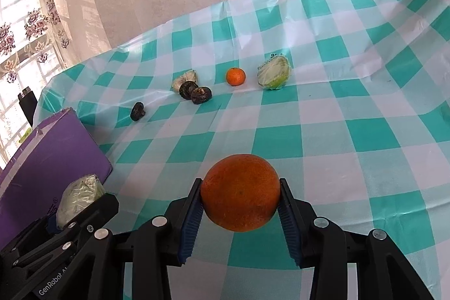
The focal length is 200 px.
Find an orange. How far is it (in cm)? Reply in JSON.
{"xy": [240, 189], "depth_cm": 9.7}
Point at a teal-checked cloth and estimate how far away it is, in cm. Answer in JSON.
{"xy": [381, 129], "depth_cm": 19.5}
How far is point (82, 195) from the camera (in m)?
0.12
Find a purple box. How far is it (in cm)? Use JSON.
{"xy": [68, 145], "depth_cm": 19.6}
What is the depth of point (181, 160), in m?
0.25
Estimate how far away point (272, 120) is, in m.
0.26
